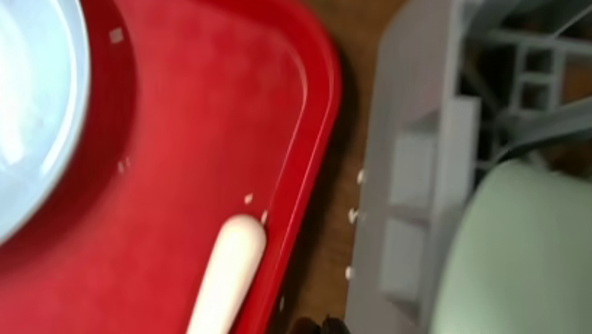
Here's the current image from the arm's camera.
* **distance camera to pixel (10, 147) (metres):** 0.219
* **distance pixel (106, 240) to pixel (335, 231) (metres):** 0.106
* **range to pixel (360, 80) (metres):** 0.228
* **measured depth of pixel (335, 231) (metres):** 0.223
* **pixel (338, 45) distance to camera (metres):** 0.229
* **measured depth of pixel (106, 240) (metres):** 0.219
